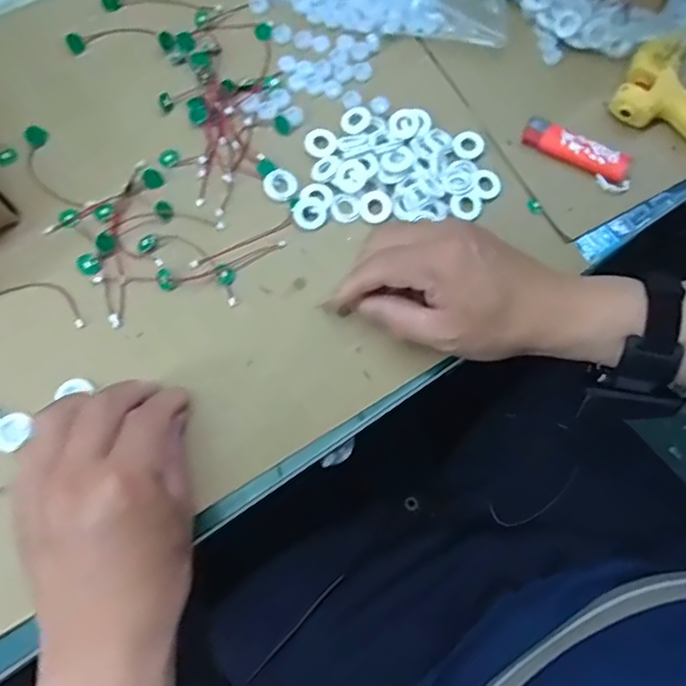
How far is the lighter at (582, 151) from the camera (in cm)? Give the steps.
Opposite edges: (524, 128), (628, 172)
Real span ≈ 8.6 cm
Span in the image = √((628 - 524)² + (172 - 128)²) = 113 px
Focal length ≈ 610 px
Distance from the camera = focal length × real span / span in the image = 610 × 8.6 / 113 = 46.4 cm
